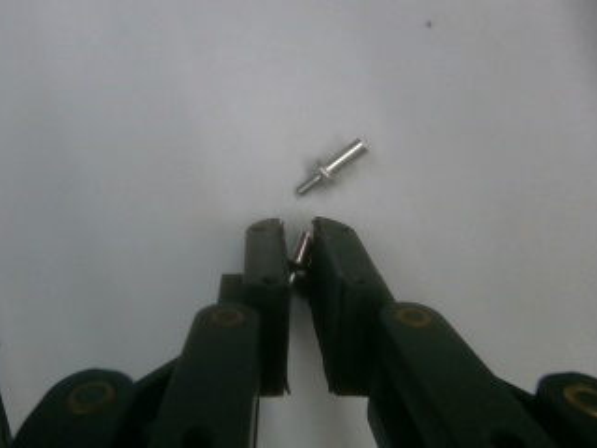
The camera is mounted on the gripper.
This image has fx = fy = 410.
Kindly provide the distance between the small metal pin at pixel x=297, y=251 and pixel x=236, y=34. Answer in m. 0.062
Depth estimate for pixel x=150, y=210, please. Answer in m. 0.108
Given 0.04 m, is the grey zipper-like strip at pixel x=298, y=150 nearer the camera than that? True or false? grey zipper-like strip not found
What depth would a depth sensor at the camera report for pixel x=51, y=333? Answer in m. 0.105
